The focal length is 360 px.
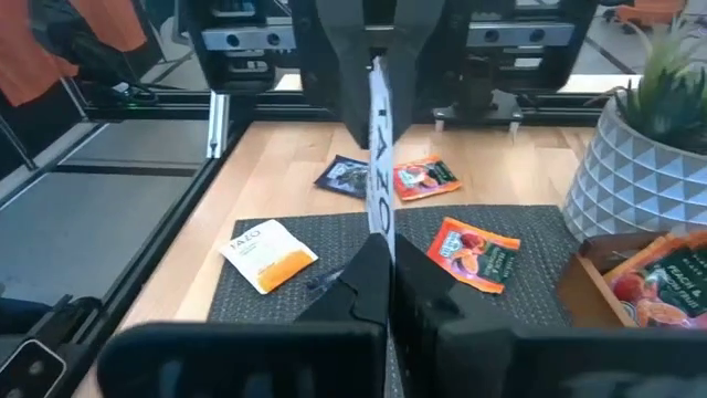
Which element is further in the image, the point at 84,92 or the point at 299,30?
the point at 84,92

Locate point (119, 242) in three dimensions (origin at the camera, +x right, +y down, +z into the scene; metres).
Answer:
(-0.993, 0.186, 1.523)

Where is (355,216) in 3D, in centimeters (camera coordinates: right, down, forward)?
(0.3, 1.9, 40.1)

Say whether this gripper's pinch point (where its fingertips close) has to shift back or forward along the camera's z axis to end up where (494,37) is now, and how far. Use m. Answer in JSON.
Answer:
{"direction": "forward", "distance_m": 0.061}

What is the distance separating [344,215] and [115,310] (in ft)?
0.770

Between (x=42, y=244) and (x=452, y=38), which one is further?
(x=42, y=244)

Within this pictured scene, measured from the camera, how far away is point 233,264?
0.348 meters

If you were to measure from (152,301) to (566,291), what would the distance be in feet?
1.191

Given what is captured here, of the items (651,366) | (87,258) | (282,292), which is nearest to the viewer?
(651,366)

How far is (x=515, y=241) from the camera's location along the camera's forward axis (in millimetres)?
357

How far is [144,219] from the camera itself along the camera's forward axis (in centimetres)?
162.6

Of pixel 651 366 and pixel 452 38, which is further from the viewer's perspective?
pixel 452 38

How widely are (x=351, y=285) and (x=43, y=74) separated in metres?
2.568

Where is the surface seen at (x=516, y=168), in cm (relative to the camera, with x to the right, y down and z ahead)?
(20.9, -3.9, 45.6)

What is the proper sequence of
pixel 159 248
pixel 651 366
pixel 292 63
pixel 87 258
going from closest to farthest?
pixel 651 366
pixel 292 63
pixel 159 248
pixel 87 258

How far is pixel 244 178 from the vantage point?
470 mm

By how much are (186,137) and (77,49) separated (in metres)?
1.695

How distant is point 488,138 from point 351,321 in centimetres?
50.6

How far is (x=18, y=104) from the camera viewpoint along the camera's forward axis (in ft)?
5.853

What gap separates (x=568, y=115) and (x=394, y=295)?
0.559 m

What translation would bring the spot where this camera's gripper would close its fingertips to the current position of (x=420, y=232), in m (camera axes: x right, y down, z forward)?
(0.061, 0.017, 0.267)

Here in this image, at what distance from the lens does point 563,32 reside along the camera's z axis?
166mm

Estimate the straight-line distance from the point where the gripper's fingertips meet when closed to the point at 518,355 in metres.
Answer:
0.070

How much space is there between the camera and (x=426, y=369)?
0.072 m

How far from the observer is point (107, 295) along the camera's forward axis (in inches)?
12.92

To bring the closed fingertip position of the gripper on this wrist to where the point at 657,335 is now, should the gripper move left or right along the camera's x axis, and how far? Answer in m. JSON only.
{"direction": "right", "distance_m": 0.021}

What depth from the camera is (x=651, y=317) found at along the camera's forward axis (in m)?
0.245
